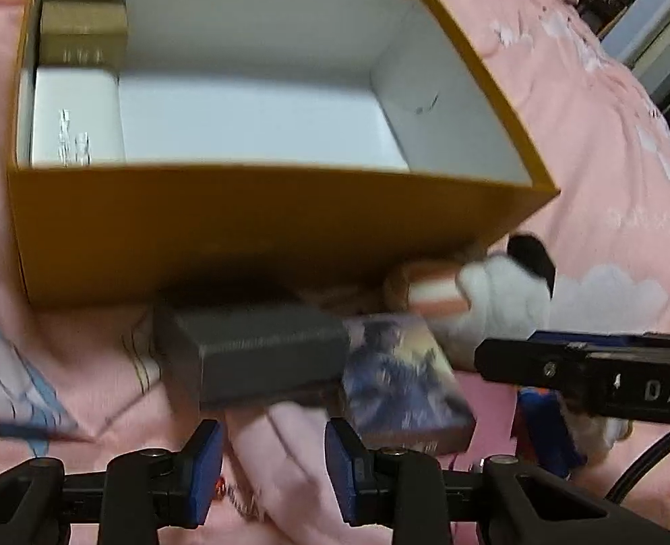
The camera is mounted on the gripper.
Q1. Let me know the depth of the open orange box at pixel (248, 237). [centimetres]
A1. 23.3

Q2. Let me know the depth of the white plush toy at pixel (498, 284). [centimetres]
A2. 28.9

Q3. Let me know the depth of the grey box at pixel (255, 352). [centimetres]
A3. 20.6

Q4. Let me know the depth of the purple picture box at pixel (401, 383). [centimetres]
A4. 23.8

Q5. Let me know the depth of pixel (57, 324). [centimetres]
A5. 22.9

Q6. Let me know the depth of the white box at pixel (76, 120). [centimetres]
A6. 26.6

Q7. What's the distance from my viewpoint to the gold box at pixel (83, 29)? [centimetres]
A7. 26.5

